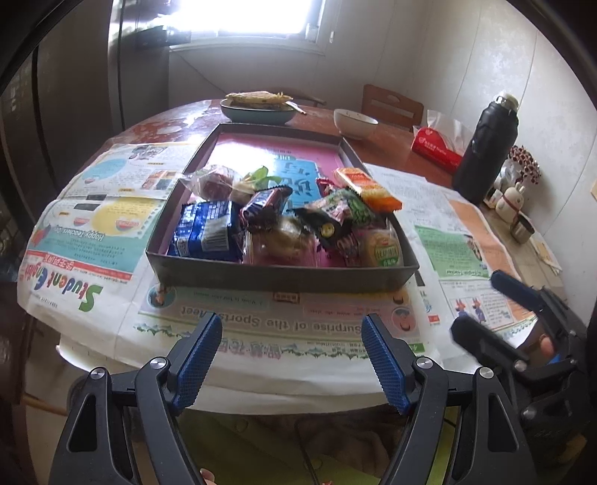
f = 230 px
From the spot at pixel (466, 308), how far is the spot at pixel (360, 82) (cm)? Somewhere around 148.0 centimeters.
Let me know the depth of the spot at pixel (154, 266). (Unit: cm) Roughly 15.4 centimeters.
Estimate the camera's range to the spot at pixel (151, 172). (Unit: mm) 280 millimeters from the camera.
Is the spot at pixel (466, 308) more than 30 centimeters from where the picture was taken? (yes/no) No.
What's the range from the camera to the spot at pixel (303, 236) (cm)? 18.3 centimeters.
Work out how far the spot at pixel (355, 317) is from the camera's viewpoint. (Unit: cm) 18.5 centimeters or so.
